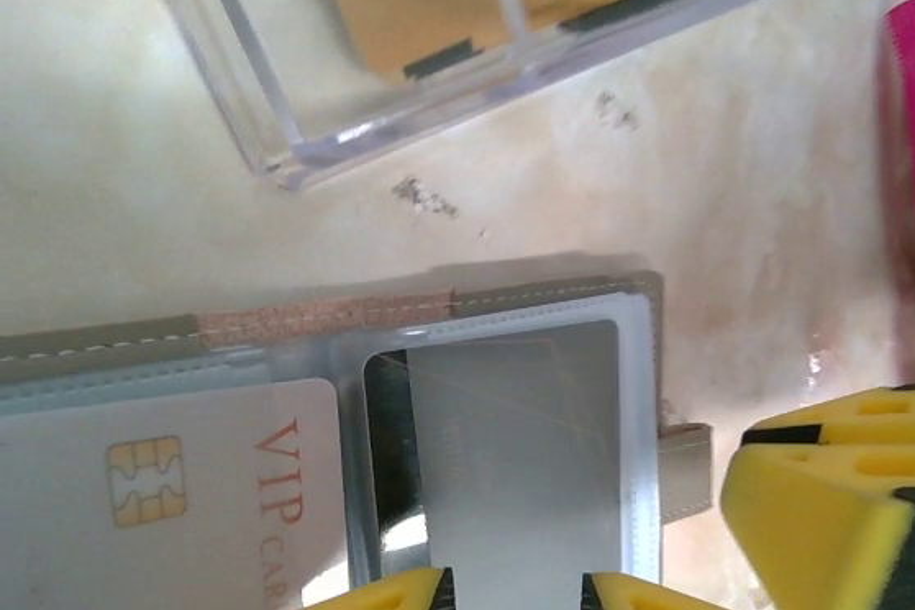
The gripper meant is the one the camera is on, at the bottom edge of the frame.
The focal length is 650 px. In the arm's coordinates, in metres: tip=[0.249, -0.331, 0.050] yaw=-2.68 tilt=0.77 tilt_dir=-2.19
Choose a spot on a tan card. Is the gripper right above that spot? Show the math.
Tan card: pixel (427, 9)
Going straight down, the gripper lands at: (428, 550)
Error right in the image ≈ -0.005 m
Error up in the image ≈ 0.085 m
Image right, in the arm's axes = (cos(yaw), sin(yaw)) = (cos(-2.68), sin(-2.68)) = (-0.895, -0.445)
Image up, in the arm's axes = (-sin(yaw), cos(yaw)) = (0.445, -0.895)
Move = error right × image right + error up × image up = -0.005 × (-0.895, -0.445) + 0.085 × (0.445, -0.895) = (0.042, -0.074) m
Goal = tip + move = (0.249, -0.331) + (0.042, -0.074) = (0.291, -0.405) m
Length of the move = √(0.042² + (-0.074)²) = 0.085 m
Lined up (within 0.02 m)? 0.085 ≥ 0.02, so no
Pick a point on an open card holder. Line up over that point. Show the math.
Open card holder: pixel (328, 320)
Going straight down, the gripper lands at: (428, 550)
Error right in the image ≈ -0.011 m
Error up in the image ≈ 0.040 m
Image right, in the arm's axes = (cos(yaw), sin(yaw)) = (cos(-2.68), sin(-2.68)) = (-0.895, -0.445)
Image up, in the arm's axes = (-sin(yaw), cos(yaw)) = (0.445, -0.895)
Move = error right × image right + error up × image up = -0.011 × (-0.895, -0.445) + 0.040 × (0.445, -0.895) = (0.028, -0.031) m
Goal = tip + move = (0.249, -0.331) + (0.028, -0.031) = (0.277, -0.362) m
Length of the move = √(0.028² + (-0.031)²) = 0.042 m
Lined up to begin with (within 0.02 m)? 0.042 ≥ 0.02, so no
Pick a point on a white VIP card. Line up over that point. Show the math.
White VIP card: pixel (181, 492)
Going straight down, the gripper lands at: (428, 550)
Error right in the image ≈ -0.037 m
Error up in the image ≈ 0.017 m
Image right, in the arm's axes = (cos(yaw), sin(yaw)) = (cos(-2.68), sin(-2.68)) = (-0.895, -0.445)
Image up, in the arm's axes = (-sin(yaw), cos(yaw)) = (0.445, -0.895)
Move = error right × image right + error up × image up = -0.037 × (-0.895, -0.445) + 0.017 × (0.445, -0.895) = (0.041, 0.001) m
Goal = tip + move = (0.249, -0.331) + (0.041, 0.001) = (0.290, -0.330) m
Length of the move = √(0.041² + 0.001²) = 0.041 m
Lined up to begin with (within 0.02 m)? 0.041 ≥ 0.02, so no
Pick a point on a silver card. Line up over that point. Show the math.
Silver card: pixel (517, 443)
Going straight down, the gripper lands at: (428, 550)
Error right in the image ≈ 0.020 m
Error up in the image ≈ 0.016 m
Image right, in the arm's axes = (cos(yaw), sin(yaw)) = (cos(-2.68), sin(-2.68)) = (-0.895, -0.445)
Image up, in the arm's axes = (-sin(yaw), cos(yaw)) = (0.445, -0.895)
Move = error right × image right + error up × image up = 0.020 × (-0.895, -0.445) + 0.016 × (0.445, -0.895) = (-0.011, -0.023) m
Goal = tip + move = (0.249, -0.331) + (-0.011, -0.023) = (0.238, -0.354) m
Length of the move = √((-0.011)² + (-0.023)²) = 0.025 m
Lined up to begin with (within 0.02 m)? 0.025 ≥ 0.02, so no
